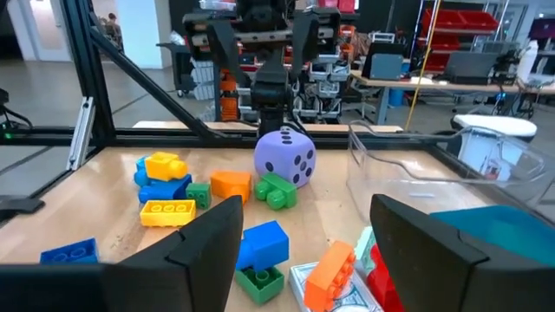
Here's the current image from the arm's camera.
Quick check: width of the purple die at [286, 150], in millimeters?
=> 104
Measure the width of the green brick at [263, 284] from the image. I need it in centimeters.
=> 3.6
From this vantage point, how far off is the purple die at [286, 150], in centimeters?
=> 43.9
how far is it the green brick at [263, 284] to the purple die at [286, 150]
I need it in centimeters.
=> 21.7
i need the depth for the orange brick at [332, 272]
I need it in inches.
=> 9.7
